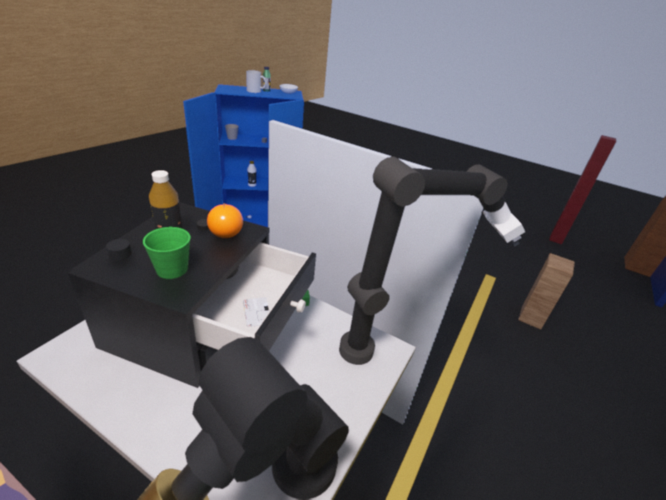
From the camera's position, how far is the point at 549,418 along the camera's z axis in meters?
1.775

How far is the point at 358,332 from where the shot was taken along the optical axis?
890mm

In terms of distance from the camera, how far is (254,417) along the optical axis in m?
0.415

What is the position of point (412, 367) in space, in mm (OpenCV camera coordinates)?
(305, 452, 1489)

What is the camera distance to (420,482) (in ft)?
4.880

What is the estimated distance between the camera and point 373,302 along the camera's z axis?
818mm

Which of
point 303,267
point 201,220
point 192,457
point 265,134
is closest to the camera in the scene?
point 192,457

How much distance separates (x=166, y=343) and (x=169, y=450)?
196 mm

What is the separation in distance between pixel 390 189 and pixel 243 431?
442 millimetres

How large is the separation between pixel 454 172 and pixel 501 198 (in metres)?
0.181

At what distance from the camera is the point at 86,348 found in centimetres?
88.9

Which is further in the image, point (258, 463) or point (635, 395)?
point (635, 395)

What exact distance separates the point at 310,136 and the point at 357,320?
0.656m

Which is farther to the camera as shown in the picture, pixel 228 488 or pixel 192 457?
pixel 228 488

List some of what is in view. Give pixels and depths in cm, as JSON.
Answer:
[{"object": "card", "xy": [255, 311], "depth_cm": 87.1}, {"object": "cup", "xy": [170, 259], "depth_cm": 74.7}, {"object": "bottle", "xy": [164, 202], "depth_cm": 81.3}]

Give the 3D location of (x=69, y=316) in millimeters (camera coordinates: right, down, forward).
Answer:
(-1342, 337, 1976)

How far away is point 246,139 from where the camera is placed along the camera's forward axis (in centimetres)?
253.8

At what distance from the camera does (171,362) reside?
32.09 inches
